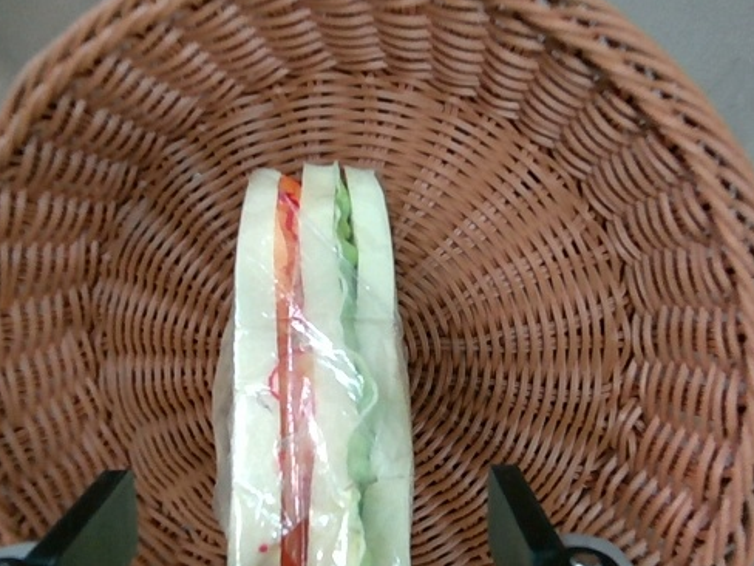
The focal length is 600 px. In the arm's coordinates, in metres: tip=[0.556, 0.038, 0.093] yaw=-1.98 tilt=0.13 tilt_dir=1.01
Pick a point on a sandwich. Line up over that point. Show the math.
Sandwich: pixel (309, 388)
Where the gripper would land: (307, 448)
Offset right in the image ≈ 0.000 m
Offset up in the image ≈ 0.015 m
Image right, in the arm's axes = (cos(yaw), sin(yaw)) = (cos(-1.98), sin(-1.98)) = (-0.398, -0.917)
Image up, in the arm's axes = (-sin(yaw), cos(yaw)) = (0.917, -0.398)
Move = offset right × image right + offset up × image up = 0.000 × (-0.398, -0.917) + 0.015 × (0.917, -0.398) = (0.014, -0.006) m
Target = tip + move = (0.556, 0.038) + (0.014, -0.006) = (0.570, 0.032) m
Distance to move = √(0.014² + (-0.006)²) = 0.015 m
Already lined up (within 0.02 m)? 0.015 < 0.02, so yes
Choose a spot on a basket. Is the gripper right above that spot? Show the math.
Basket: pixel (595, 232)
Where the gripper would land: (307, 448)
Offset right in the image ≈ 0.096 m
Offset up in the image ≈ 0.050 m
Image right, in the arm's axes = (cos(yaw), sin(yaw)) = (cos(-1.98), sin(-1.98)) = (-0.398, -0.917)
Image up, in the arm's axes = (-sin(yaw), cos(yaw)) = (0.917, -0.398)
Move = offset right × image right + offset up × image up = 0.096 × (-0.398, -0.917) + 0.050 × (0.917, -0.398) = (0.008, -0.108) m
Target = tip + move = (0.556, 0.038) + (0.008, -0.108) = (0.564, -0.070) m
Distance to move = √(0.008² + (-0.108)²) = 0.108 m
Lined up (within 0.02 m)? 0.108 ≥ 0.02, so no
